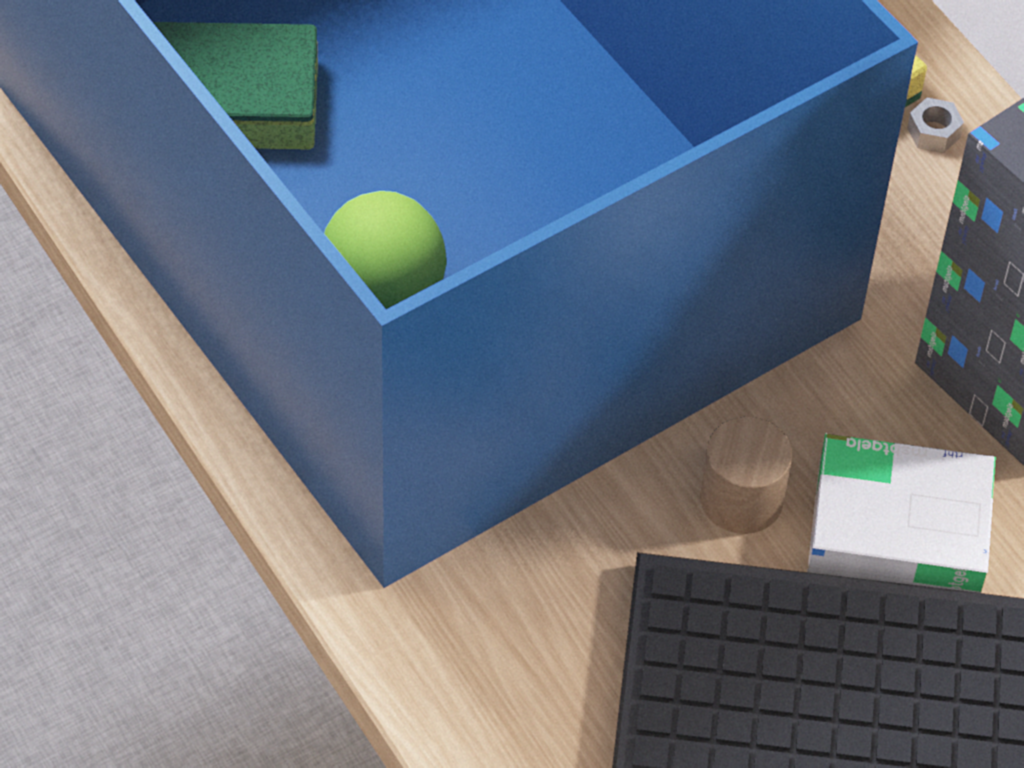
i need the depth for the box at [902, 514]
I need it in m. Answer: I'd estimate 1.54 meters.
What's the distance to point [98, 215] from the camera position, in m? Answer: Roughly 1.67 meters from the viewpoint.
How far is the nut at [938, 115] from where the picture was taken, in m? Answer: Depth: 1.72 meters.
From the camera, how far is point [549, 135], in m? Answer: Estimated at 1.70 meters.
